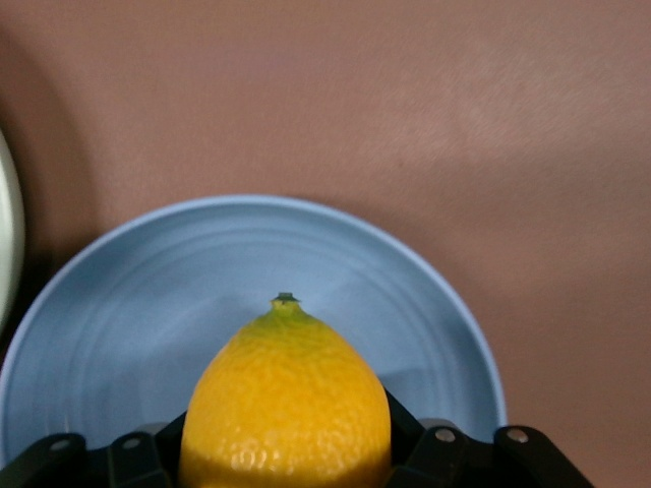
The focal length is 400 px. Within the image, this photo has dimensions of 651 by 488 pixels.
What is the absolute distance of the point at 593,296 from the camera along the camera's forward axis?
0.17 m

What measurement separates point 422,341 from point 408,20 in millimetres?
129

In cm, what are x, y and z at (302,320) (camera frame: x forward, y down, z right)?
(11.7, 2.2, -0.7)

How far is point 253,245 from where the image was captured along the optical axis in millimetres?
154

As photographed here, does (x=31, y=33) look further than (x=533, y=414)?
No

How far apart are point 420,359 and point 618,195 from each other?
4.32 inches

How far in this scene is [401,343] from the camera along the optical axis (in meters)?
0.16

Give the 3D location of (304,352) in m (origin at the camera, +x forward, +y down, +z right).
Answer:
(0.105, 0.029, -0.006)

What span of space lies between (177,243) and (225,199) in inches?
1.18

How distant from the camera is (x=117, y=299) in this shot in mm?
154

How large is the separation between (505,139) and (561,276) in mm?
64

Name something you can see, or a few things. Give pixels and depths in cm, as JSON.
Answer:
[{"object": "blue plate", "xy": [142, 305], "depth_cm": 15.8}, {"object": "lemon", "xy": [287, 402], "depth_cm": 9.3}]

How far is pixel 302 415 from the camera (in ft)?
0.30

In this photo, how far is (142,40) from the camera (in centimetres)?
15.6

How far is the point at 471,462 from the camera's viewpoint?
9.8cm

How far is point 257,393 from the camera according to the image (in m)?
0.10
